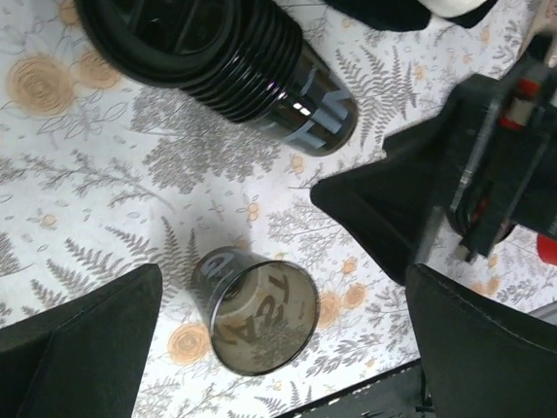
true distance the spot at pixel [366, 237] to the round black lid at [155, 20] (mm): 152
true distance the spot at pixel [227, 313] to the spot at pixel [73, 28] (mm): 231
true distance the spot at pixel [246, 56] to the spot at pixel [303, 198] (mm): 182
true distance the spot at pixel [8, 219] to the spot at pixel [430, 141] (mm): 282
range to the round black lid at [155, 20] (mm): 206
depth reading for the spot at pixel [227, 313] (mm): 320
